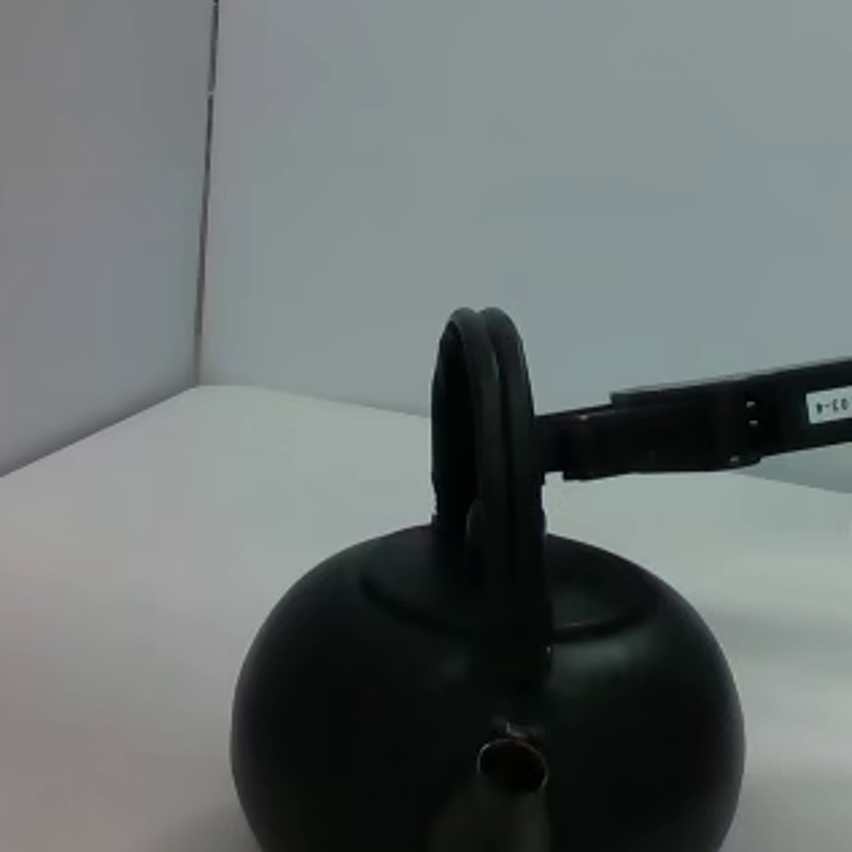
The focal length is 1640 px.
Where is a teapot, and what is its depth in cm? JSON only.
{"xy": [478, 737], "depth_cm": 36.0}
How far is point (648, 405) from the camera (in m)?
0.468
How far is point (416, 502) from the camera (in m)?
0.732
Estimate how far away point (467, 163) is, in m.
0.826
